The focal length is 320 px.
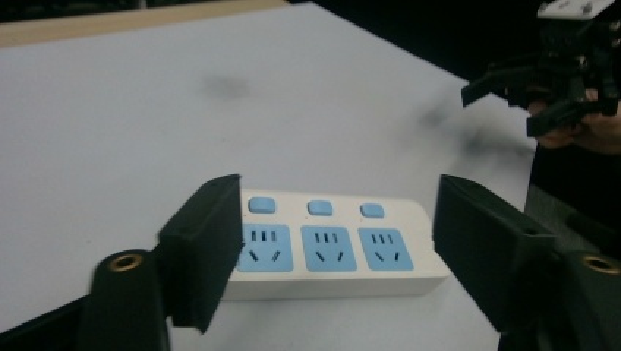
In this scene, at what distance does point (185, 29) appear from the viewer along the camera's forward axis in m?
0.44

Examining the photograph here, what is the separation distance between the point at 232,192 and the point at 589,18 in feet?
1.24

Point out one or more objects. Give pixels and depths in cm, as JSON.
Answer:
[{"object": "strip", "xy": [333, 244], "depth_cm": 21.2}]

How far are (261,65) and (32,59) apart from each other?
23.9 centimetres

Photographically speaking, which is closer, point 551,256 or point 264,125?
point 551,256

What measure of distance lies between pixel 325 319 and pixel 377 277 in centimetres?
4.4

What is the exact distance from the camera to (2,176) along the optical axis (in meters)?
0.22

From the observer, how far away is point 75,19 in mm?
392

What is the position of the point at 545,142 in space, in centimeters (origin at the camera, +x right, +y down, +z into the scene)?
(26.8, -3.8, 36.0)

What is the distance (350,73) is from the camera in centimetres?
47.3

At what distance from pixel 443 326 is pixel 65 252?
25.4cm

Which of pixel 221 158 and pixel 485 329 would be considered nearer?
pixel 485 329

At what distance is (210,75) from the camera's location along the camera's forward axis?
37.5 cm

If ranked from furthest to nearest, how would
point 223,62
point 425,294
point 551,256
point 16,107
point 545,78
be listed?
1. point 223,62
2. point 545,78
3. point 16,107
4. point 425,294
5. point 551,256

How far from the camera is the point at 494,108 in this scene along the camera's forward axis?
523 millimetres

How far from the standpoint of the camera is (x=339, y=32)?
0.58 metres

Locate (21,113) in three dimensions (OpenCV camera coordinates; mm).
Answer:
(-241, -52, 263)

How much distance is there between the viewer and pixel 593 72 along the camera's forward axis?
30.4 cm
